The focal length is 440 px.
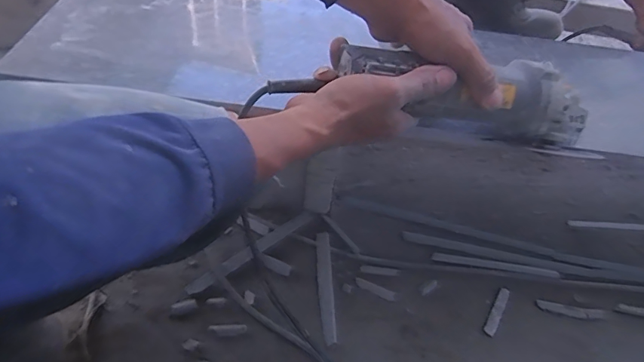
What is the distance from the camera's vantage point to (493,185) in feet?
2.539

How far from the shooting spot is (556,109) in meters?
0.423

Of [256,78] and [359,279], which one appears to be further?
[359,279]

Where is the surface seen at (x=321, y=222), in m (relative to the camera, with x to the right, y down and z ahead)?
(-0.001, 0.064, 0.671)

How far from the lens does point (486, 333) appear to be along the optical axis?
597 mm

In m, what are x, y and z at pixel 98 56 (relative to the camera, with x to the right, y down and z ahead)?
(-0.261, -0.145, 0.515)

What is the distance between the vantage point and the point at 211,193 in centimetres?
29.4

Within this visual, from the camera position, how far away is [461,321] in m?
0.606

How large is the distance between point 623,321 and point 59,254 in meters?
0.727

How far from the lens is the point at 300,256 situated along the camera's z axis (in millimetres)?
643

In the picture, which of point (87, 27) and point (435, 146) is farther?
point (435, 146)

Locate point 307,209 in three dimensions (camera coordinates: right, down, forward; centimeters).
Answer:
(-2.2, 4.3, 66.8)

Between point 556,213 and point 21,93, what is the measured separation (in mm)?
775

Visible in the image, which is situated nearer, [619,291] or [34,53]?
[34,53]

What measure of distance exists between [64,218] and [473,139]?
41.5 centimetres

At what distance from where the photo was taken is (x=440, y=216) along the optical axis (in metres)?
0.719

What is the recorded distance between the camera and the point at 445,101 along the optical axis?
404 millimetres

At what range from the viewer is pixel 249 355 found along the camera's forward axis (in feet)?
1.822

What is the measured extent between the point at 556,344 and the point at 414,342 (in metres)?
0.197

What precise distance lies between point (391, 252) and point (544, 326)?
231mm

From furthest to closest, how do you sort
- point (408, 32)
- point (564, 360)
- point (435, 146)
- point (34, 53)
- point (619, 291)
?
point (435, 146), point (619, 291), point (564, 360), point (34, 53), point (408, 32)

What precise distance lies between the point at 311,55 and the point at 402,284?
343mm

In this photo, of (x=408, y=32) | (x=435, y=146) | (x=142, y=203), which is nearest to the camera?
(x=142, y=203)
